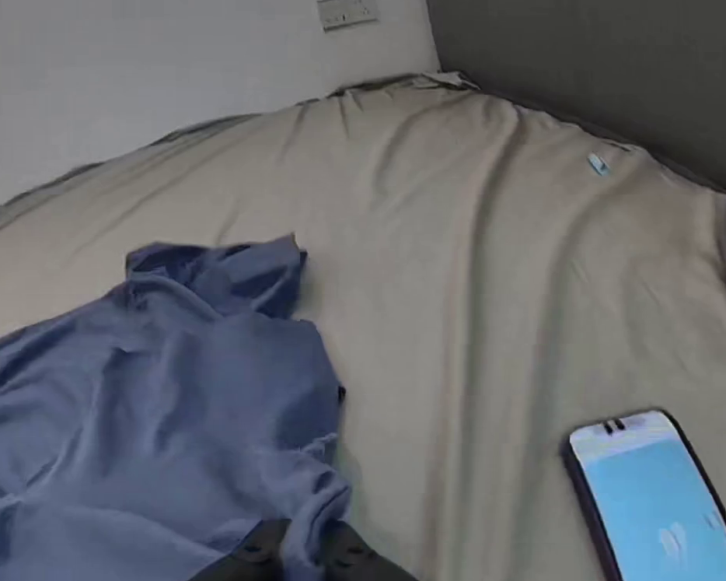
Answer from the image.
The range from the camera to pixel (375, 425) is 270 mm.
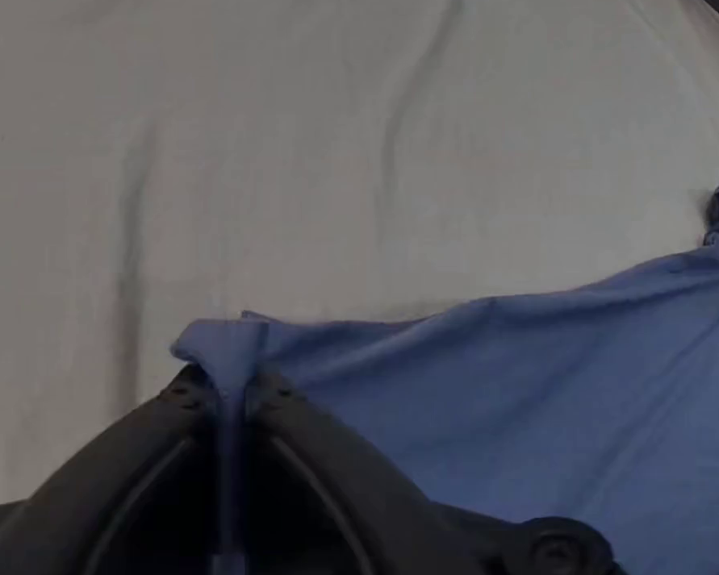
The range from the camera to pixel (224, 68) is 288 mm.
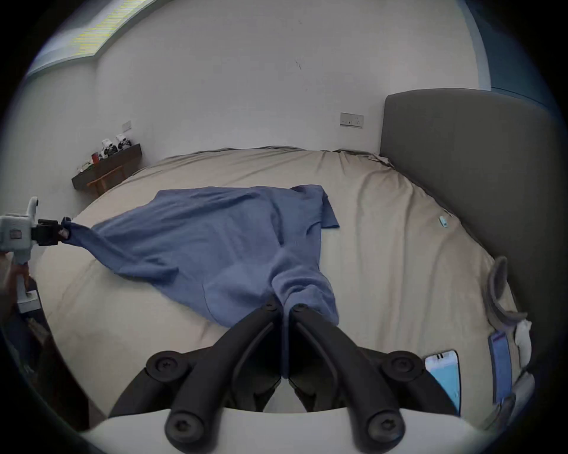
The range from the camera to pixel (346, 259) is 301 mm.
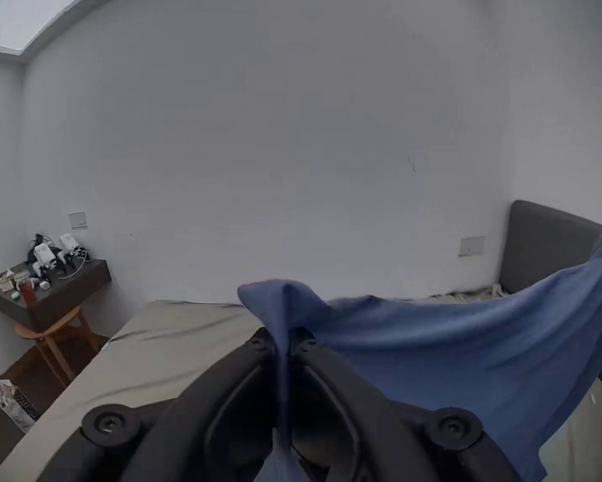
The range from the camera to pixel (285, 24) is 733 mm.
